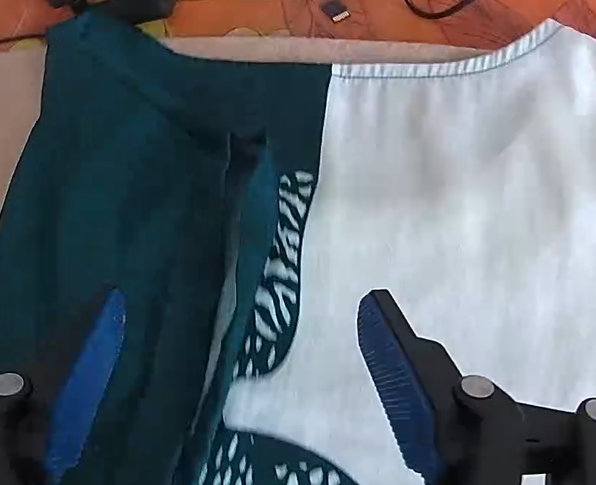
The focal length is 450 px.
> What distance is the spot at x=482, y=130 from the camera at, in centimetres?
around 15.4 centimetres
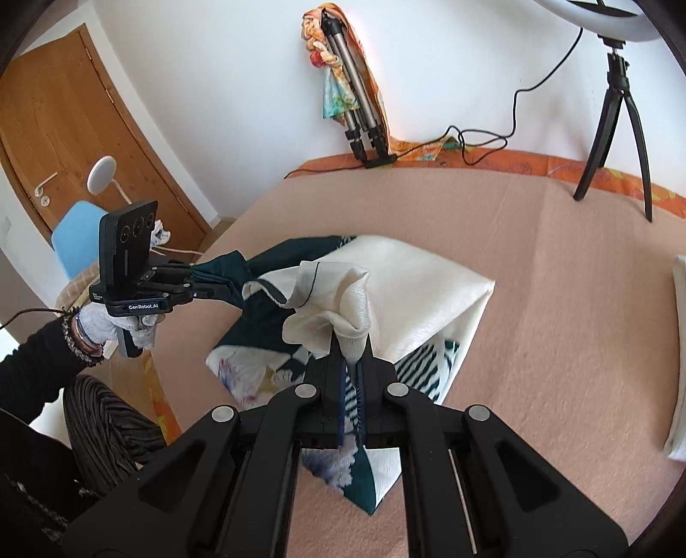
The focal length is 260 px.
> What distance is the spot at x=255, y=220 from the camera at, in centimetres?
around 59.0 centimetres
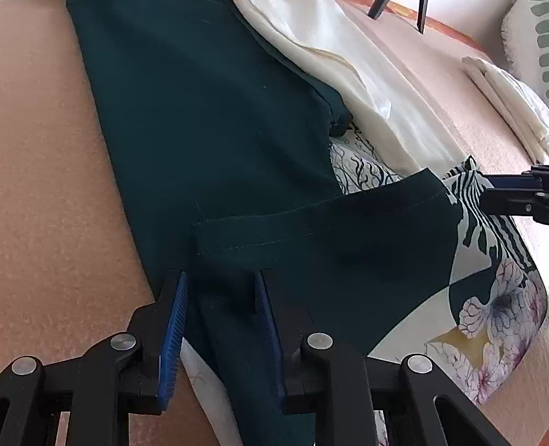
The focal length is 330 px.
> What distance is the spot at x=278, y=324 from the camera at, in centimetres?
around 9.0 centimetres
